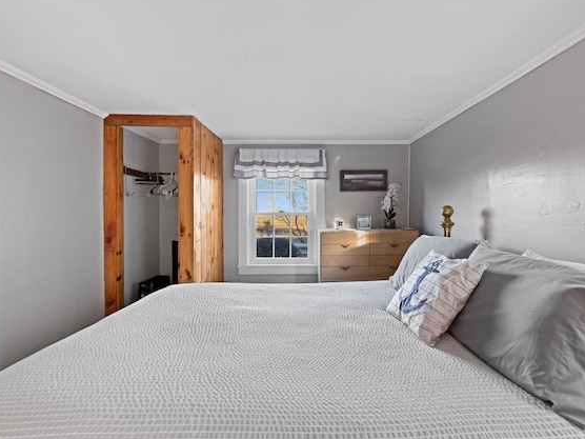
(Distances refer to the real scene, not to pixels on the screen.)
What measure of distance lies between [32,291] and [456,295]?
9.08ft

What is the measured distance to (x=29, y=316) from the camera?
7.71 ft

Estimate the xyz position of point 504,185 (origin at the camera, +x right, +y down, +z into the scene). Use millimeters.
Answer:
(1457, -231, 2092)

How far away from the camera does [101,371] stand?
41.1 inches

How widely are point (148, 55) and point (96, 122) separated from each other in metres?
1.54

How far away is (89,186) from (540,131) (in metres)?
3.51

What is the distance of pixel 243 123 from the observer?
10.9ft

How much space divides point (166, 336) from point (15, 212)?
5.56 feet

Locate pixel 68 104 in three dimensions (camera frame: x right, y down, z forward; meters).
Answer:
(-1.83, -0.94, 2.71)

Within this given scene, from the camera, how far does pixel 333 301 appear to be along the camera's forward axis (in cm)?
182

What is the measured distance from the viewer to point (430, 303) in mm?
1329

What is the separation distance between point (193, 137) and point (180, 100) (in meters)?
0.49

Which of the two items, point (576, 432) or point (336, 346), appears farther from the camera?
point (336, 346)

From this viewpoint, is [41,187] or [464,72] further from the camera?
[41,187]

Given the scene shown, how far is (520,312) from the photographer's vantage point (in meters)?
1.02

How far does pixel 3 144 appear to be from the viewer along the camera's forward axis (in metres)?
2.16

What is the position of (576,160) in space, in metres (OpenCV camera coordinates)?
(1.44, -0.30, 1.53)

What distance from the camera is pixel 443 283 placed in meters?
1.34

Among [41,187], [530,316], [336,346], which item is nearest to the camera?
[530,316]

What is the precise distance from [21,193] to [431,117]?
3.40 metres

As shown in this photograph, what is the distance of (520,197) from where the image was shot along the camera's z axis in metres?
1.93

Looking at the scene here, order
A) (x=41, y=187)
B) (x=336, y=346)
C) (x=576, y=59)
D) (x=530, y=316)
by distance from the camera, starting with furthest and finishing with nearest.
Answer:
(x=41, y=187) → (x=576, y=59) → (x=336, y=346) → (x=530, y=316)

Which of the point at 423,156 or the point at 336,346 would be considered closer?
the point at 336,346
